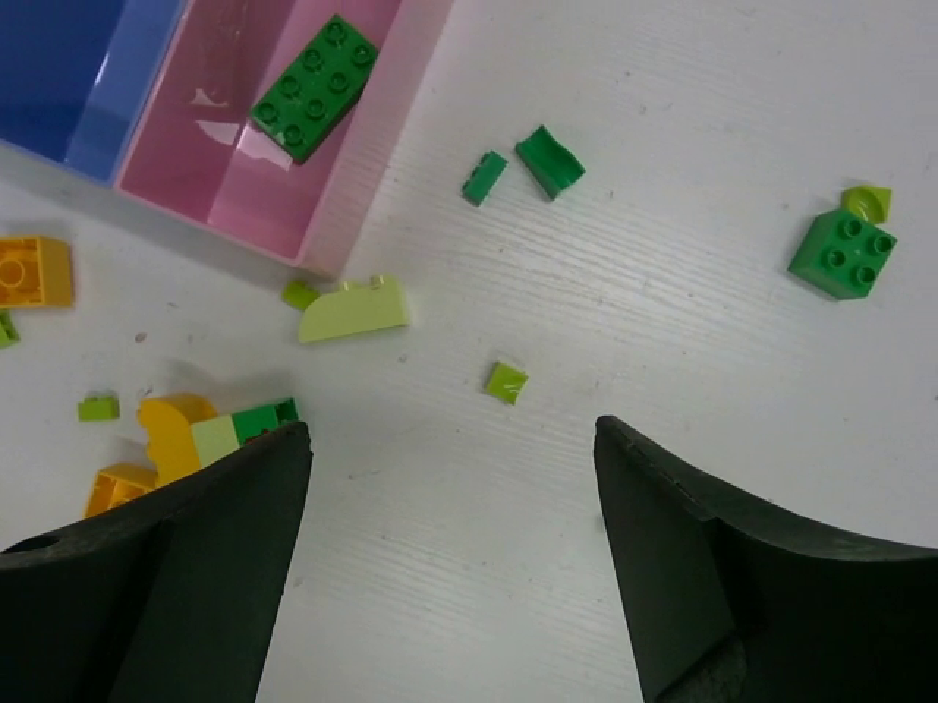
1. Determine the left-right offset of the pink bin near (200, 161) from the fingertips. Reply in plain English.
Something like 114 mm left.
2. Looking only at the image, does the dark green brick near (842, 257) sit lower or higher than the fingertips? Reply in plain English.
The dark green brick near (842, 257) is higher in the image.
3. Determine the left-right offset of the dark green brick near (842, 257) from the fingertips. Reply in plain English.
Something like 177 mm right.
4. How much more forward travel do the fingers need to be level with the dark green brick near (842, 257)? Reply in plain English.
Around 124 mm to go.
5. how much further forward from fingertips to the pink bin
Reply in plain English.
Close to 147 mm.
